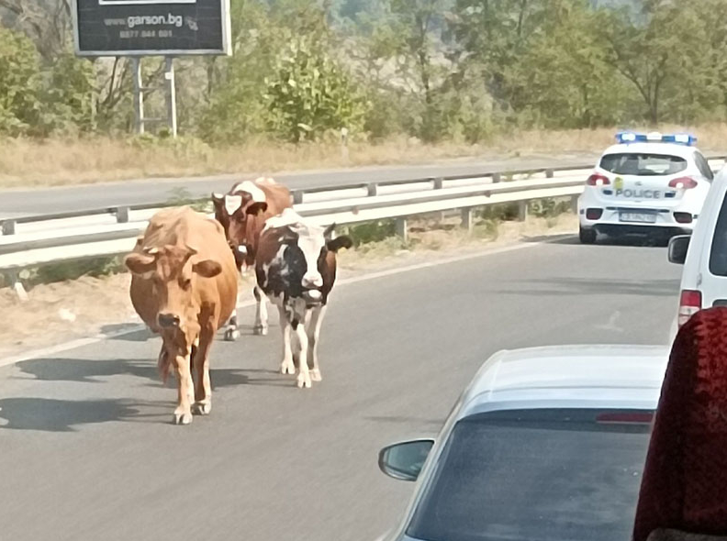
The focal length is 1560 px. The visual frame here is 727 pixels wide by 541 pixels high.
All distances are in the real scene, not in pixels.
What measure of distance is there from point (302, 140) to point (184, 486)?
47.0 metres

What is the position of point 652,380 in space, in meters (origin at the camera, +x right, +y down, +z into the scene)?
(0.82, 0.31, 4.43)

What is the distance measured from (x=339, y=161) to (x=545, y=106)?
3067cm

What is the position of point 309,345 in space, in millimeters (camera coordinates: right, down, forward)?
(-404, 563, 11781)

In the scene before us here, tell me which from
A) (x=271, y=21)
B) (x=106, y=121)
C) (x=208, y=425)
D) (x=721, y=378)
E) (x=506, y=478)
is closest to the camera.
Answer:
(x=721, y=378)

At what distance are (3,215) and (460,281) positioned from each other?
1166 cm

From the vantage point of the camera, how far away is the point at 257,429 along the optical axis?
9.90m

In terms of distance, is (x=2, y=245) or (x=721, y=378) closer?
(x=721, y=378)

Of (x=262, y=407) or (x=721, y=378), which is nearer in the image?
(x=721, y=378)

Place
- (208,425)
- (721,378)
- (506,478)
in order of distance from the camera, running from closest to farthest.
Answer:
1. (721,378)
2. (506,478)
3. (208,425)

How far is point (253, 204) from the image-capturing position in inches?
577

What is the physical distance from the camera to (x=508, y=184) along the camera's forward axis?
25.7 m

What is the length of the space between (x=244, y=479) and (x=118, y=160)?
36196 mm

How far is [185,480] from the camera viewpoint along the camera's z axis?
28.0 ft

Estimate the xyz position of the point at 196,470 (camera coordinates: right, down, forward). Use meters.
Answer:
(-0.93, 1.12, 8.76)

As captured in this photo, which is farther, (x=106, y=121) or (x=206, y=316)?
(x=106, y=121)

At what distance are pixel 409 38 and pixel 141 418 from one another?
70.1 m

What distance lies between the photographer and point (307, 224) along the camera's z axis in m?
11.9

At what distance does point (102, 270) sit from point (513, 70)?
2494 inches

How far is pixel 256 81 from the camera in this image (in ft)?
197

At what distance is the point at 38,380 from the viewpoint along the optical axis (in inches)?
460

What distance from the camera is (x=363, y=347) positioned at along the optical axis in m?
13.1

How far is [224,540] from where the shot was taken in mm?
7308
